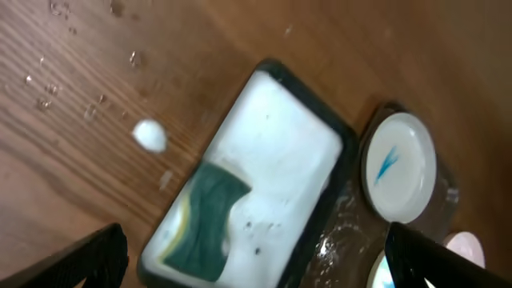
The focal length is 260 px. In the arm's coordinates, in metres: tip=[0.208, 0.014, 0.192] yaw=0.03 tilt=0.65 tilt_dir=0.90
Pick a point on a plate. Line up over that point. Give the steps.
Plate: pixel (398, 167)
Spot straight below the gripper: (170, 179)
Gap right in the picture ~ 0.380 m
Gap up in the picture ~ 0.007 m
Picture right, in the arm's axes = (cos(yaw), sin(yaw)) = (cos(0.03), sin(0.03)) = (1.000, 0.030)
Picture up, in the arm's axes = (-sin(yaw), cos(yaw)) = (-0.030, 1.000)
Move = gap right * picture right + gap up * picture up = 0.380 * (1.000, 0.030) + 0.007 * (-0.030, 1.000) = (0.380, 0.018) m
New position = tip + move = (0.208, 0.014) + (0.380, 0.018) = (0.588, 0.032) m
Distance to move = sqrt(0.380**2 + 0.018**2) = 0.380 m
Already lined up (within 0.02 m)? 0.380 >= 0.02, so no
